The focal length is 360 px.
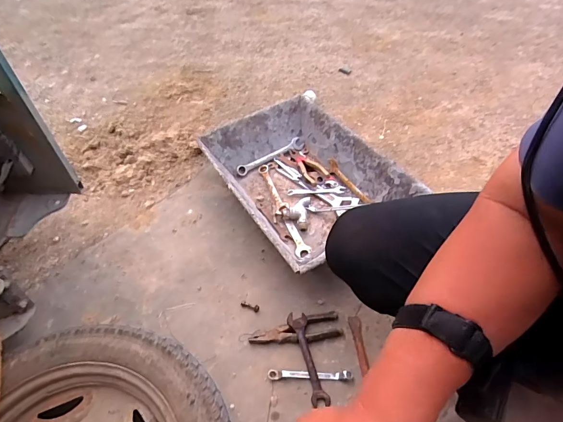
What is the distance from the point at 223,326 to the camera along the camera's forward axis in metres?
0.66

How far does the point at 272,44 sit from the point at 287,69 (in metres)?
0.18

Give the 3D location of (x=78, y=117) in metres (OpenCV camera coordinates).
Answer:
(-0.655, -0.301, 1.169)

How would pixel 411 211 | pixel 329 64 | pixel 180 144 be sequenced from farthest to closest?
pixel 329 64 → pixel 180 144 → pixel 411 211

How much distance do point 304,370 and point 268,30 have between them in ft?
4.28

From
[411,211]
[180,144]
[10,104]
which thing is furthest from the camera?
[180,144]

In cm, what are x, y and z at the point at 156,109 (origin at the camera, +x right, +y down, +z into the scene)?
(-39.7, -32.0, 115.0)

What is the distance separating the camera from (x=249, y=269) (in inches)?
28.91

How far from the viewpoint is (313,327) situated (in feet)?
2.08

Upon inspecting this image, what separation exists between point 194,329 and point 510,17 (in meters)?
1.50

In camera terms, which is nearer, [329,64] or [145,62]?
[329,64]

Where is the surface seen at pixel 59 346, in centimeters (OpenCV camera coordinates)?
(-33.2, 20.3, 52.5)

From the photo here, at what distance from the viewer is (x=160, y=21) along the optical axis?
1.66m

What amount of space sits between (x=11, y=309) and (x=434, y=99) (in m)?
1.14

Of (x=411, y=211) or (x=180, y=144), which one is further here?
(x=180, y=144)

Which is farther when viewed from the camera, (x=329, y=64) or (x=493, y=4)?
(x=493, y=4)

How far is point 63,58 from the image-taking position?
1514 millimetres

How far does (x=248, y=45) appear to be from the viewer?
140.0cm

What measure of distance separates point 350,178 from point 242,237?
0.28 metres

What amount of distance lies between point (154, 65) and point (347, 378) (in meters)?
1.26

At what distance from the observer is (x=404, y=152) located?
0.92 metres

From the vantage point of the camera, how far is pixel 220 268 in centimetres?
72.7

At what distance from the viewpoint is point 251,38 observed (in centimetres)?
143.8
